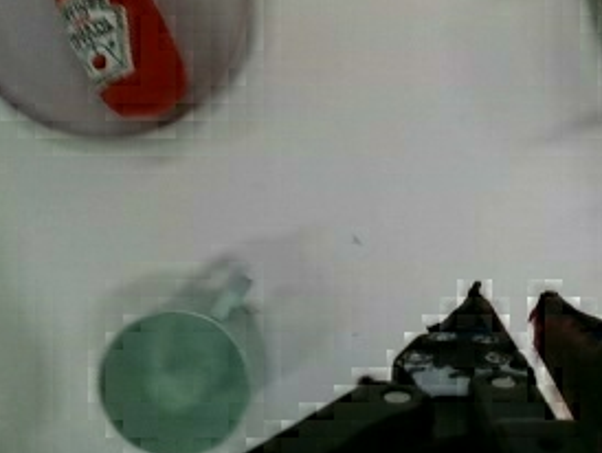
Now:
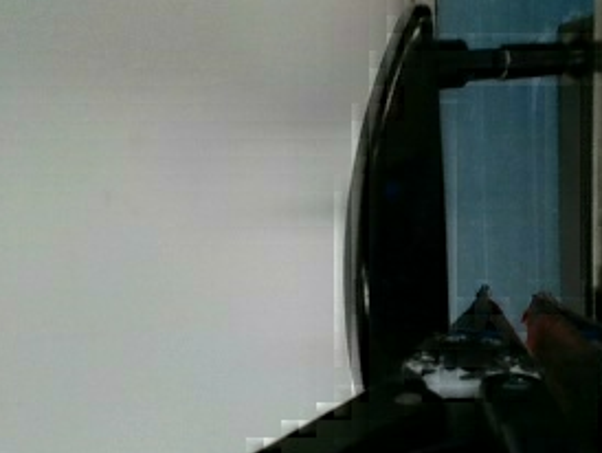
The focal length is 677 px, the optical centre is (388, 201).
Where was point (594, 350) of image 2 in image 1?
on the gripper
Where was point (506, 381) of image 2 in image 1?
on the gripper
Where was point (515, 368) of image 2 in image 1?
on the gripper
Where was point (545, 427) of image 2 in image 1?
on the gripper
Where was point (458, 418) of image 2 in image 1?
on the gripper
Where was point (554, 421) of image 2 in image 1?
on the gripper
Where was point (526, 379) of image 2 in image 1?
on the gripper
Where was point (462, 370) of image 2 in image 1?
on the gripper
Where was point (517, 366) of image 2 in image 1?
on the gripper
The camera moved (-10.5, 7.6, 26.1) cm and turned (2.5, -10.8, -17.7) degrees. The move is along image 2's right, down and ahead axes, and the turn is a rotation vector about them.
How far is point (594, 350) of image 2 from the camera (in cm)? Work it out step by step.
Same point in image 1: it moves with the camera, so can't triangulate
Depth by eye ≈ 13.6 cm
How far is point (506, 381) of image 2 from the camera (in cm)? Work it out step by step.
Same point in image 1: it moves with the camera, so can't triangulate
Depth by eye ≈ 11.3 cm
